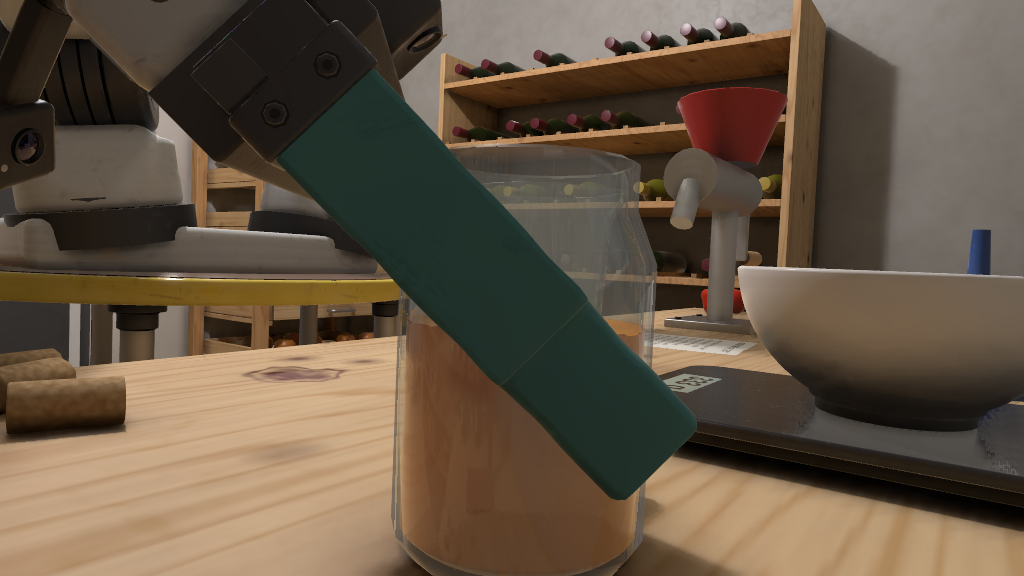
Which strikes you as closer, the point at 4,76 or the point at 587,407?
the point at 587,407

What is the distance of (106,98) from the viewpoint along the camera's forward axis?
2.056 ft

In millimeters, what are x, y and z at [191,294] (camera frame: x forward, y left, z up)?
(581, 285, -6)

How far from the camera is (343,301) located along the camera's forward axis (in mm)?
680

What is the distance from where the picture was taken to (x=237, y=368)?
0.464 m

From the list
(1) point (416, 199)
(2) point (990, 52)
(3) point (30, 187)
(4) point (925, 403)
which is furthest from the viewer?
(2) point (990, 52)

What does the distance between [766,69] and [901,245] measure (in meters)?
0.590

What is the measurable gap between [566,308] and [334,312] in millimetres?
2234

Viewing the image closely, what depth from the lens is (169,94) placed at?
0.436ft

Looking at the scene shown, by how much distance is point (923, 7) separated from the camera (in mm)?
1647

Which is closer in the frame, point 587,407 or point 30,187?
point 587,407

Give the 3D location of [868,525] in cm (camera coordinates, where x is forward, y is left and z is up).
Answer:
(22.2, -12.1, -8.1)

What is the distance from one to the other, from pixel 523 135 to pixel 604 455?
6.511 feet

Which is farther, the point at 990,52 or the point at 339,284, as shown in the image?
the point at 990,52

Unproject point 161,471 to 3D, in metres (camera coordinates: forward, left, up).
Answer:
(0.245, 0.131, -0.069)

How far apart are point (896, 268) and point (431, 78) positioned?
5.827 feet

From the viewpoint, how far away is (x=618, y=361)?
0.435 feet

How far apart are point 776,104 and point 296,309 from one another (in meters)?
1.711

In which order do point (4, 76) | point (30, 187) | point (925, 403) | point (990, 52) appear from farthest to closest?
point (990, 52)
point (30, 187)
point (925, 403)
point (4, 76)

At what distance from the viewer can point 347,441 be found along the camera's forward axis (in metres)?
0.295

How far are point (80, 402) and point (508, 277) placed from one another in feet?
0.852

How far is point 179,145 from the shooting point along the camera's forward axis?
2.251m

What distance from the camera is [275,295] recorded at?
2.040ft
